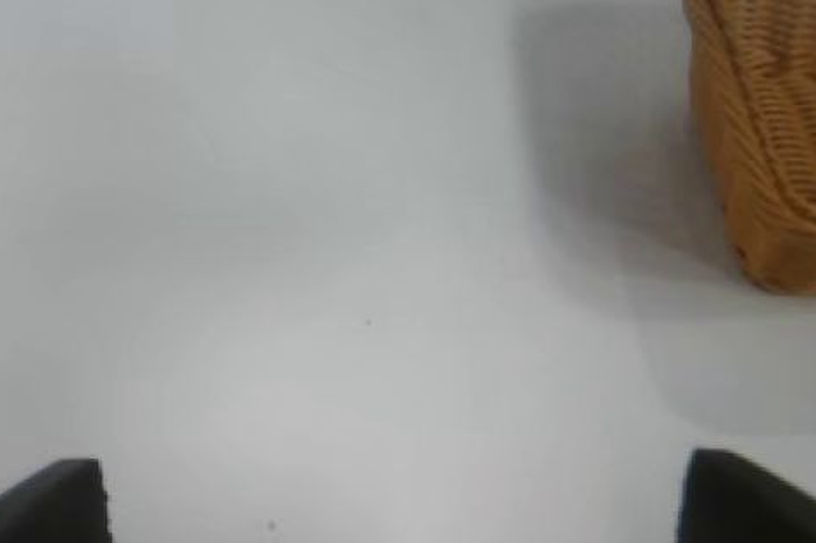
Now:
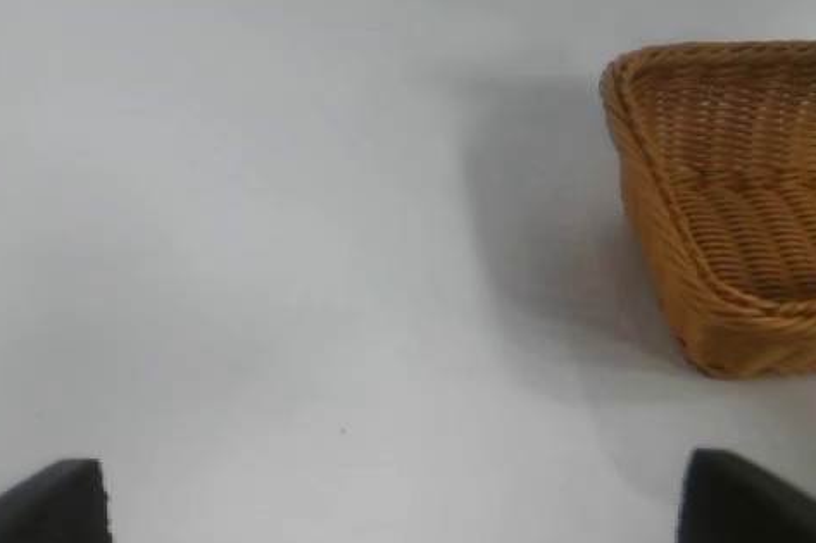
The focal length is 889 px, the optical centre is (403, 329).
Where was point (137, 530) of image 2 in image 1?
[152, 427]
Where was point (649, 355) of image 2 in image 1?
[703, 264]
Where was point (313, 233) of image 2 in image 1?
[344, 108]
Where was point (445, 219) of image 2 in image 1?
[490, 99]
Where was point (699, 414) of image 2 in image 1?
[752, 332]
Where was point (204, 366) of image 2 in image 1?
[224, 254]
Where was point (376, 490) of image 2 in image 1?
[403, 398]
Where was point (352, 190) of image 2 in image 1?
[389, 60]
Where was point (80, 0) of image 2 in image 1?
out of view
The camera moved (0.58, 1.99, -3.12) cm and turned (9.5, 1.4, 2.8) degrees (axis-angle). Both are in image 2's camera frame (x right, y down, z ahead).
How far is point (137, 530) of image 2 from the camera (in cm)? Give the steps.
In image 1: (152, 427)
Lens distortion: small
Without the rotation = (152, 427) rotated by (-9.5, -1.4, -2.8) degrees = (128, 595)
Disparity in y = 595 - 530 = 65 px
Pixels from centre = 595 - 329 = 266 px
Depth = (focal length * move down - pixels from centre * move ahead) / disparity = (889 * 1.99 - 266 * (-3.12)) / 65 = (1769.11 - (-829.92)) / 65 = 2599.03 / 65 = 40.0 cm
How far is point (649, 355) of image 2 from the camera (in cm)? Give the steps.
In image 1: (703, 264)
Lens distortion: small
Without the rotation = (703, 264) rotated by (-9.5, -1.4, -2.8) degrees = (679, 398)
Disparity in y = 398 - 355 = 43 px
Pixels from centre = 398 - 329 = 69 px
Depth = (focal length * move down - pixels from centre * move ahead) / disparity = (889 * 1.99 - 69 * (-3.12)) / 43 = (1769.11 - (-215.28)) / 43 = 1984.39 / 43 = 46.1 cm
